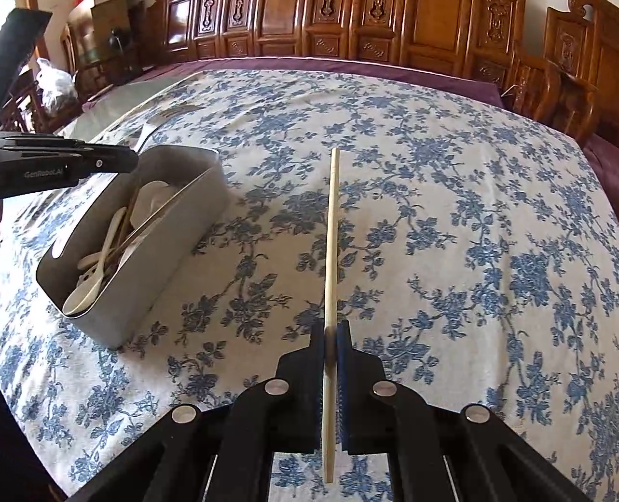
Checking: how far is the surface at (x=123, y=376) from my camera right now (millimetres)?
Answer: 186 mm.
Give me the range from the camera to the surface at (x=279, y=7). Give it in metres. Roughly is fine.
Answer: 1.04 m.
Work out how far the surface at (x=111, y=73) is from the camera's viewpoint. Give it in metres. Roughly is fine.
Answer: 1.28 m.
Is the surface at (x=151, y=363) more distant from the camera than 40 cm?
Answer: Nope.
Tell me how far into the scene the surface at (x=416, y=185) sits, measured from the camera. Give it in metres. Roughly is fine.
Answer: 0.31 m.
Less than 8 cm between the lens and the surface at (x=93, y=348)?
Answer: Nope.
